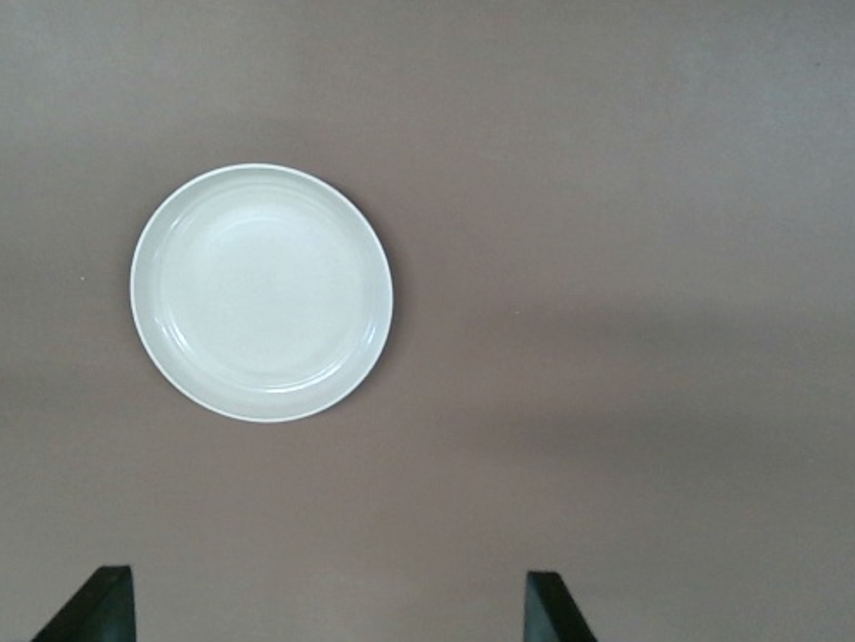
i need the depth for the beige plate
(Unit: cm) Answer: The beige plate sits about 52.4cm away.
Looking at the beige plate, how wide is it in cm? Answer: Maybe 20.0cm.
